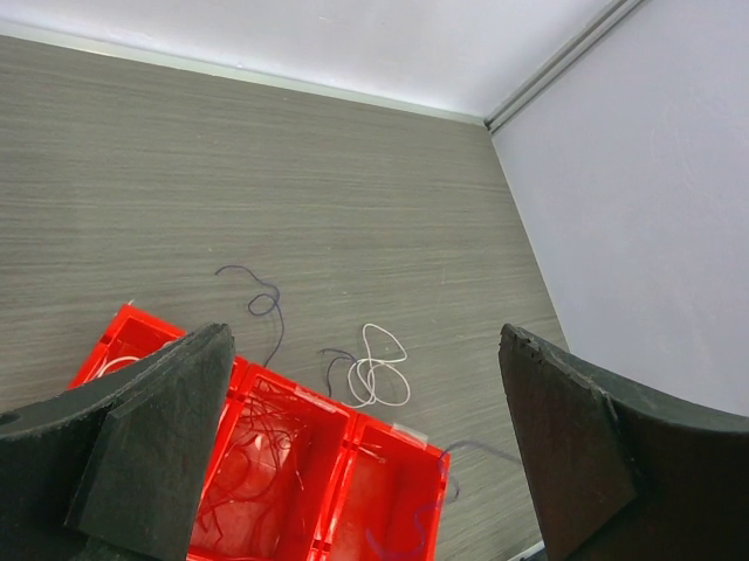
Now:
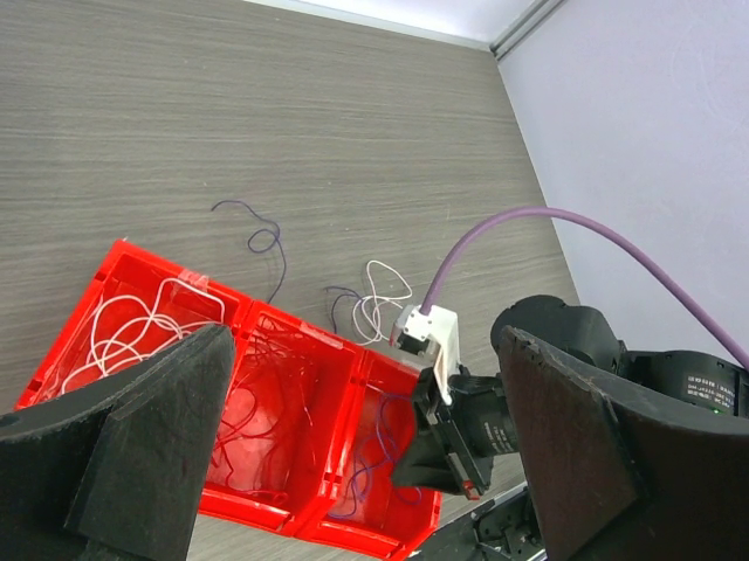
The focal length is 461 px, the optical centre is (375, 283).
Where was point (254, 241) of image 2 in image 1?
[254, 304]
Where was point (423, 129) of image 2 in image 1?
[419, 197]
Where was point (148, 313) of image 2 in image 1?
hidden
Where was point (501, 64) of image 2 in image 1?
[494, 138]
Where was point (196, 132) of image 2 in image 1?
[204, 201]
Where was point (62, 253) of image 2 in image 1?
[71, 314]
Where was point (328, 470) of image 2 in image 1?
[317, 537]
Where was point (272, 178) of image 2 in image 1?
[274, 244]
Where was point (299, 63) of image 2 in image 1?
[303, 138]
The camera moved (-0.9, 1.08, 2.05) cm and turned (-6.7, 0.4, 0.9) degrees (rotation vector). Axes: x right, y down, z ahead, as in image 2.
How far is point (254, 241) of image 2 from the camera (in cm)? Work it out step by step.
Same point in image 1: (254, 304)
Lens distortion: small
Without the rotation = (254, 304) rotated by (6.7, -0.4, -0.9) degrees = (250, 252)
Disparity in y = 252 - 241 = 11 px
Pixels from centre = 252 - 283 = -31 px
Depth = (focal length * move down - pixels from centre * move ahead) / disparity = (461 * 1.08 - (-31) * 2.05) / 11 = (497.88 - (-63.55)) / 11 = 561.43 / 11 = 51.0 cm
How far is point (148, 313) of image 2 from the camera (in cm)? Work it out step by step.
Same point in image 1: hidden, so can't triangulate
Estimated depth ≈ 42.2 cm
